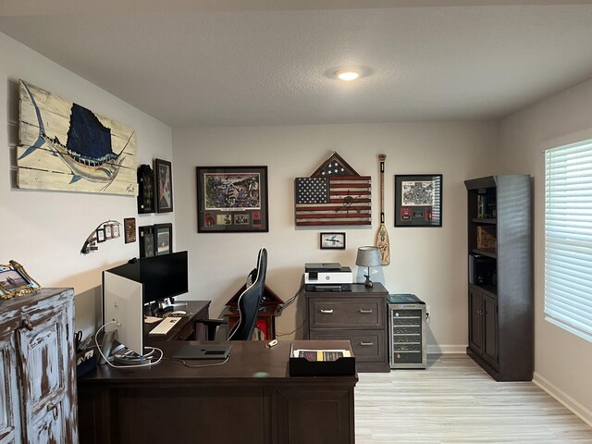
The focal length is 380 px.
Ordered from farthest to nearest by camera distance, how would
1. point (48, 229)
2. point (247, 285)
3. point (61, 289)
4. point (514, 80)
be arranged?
point (247, 285) > point (514, 80) > point (48, 229) > point (61, 289)

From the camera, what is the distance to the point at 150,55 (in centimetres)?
222

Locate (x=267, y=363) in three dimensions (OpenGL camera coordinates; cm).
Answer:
(-16, -80, -215)

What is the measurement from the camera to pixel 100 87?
281 centimetres

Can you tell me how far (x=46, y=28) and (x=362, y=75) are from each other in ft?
6.01

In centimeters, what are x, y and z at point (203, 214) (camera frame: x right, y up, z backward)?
(-106, 9, -431)

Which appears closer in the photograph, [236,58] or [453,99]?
[236,58]

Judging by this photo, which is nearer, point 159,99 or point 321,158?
point 159,99

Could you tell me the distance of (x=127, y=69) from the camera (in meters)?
2.45

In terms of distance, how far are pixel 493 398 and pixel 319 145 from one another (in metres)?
2.95

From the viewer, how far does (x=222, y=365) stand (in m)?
2.13

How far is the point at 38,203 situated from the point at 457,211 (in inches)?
153

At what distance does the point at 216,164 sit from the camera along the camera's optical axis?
169 inches

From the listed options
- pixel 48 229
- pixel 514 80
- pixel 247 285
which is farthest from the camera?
pixel 247 285

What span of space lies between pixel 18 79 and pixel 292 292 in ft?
10.3

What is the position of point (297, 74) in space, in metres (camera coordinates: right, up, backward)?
(0.01, 1.00, -2.57)

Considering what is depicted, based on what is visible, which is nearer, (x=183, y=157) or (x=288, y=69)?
(x=288, y=69)

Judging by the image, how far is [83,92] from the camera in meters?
2.61

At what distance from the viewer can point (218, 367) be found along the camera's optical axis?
6.91ft

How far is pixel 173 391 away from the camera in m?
2.05

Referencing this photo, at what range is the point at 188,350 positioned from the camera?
2.38 meters

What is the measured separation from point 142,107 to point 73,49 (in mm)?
1295

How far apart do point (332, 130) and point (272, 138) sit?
68 centimetres
